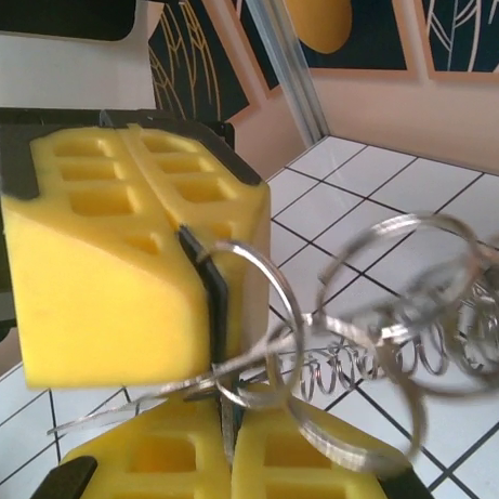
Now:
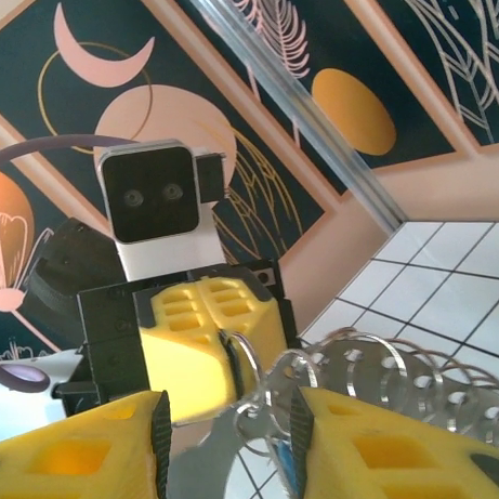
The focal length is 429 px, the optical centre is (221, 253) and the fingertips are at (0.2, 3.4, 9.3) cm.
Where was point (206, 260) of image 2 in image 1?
[130, 102]
